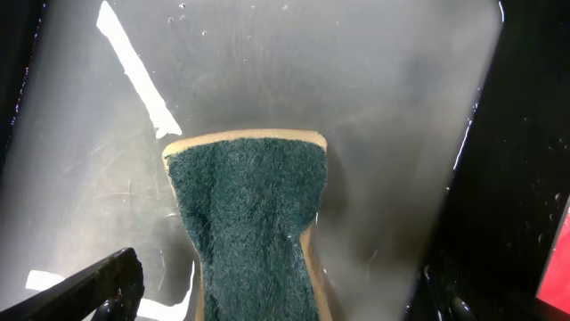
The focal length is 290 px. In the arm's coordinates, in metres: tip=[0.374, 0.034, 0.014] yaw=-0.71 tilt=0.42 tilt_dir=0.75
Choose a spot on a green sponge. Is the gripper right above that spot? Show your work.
Green sponge: at (245, 223)
Where the gripper would land: (282, 263)
Error right in the picture ≈ -0.012 m
Error up in the picture ≈ 0.014 m
Picture right, in the arm's axes = (cos(yaw), sin(yaw)) = (cos(-0.71), sin(-0.71)) = (0.758, -0.652)
Picture up, in the arm's axes = (-sin(yaw), cos(yaw)) = (0.652, 0.758)
Move = error right * picture right + error up * picture up = -0.012 * (0.758, -0.652) + 0.014 * (0.652, 0.758) = (0.000, 0.018) m
Goal = tip + move = (0.374, 0.034) + (0.000, 0.018) = (0.374, 0.052) m
Length of the move = sqrt(0.000^2 + 0.018^2) = 0.018 m
Lined up (within 0.02 m)? 0.018 < 0.02, so yes
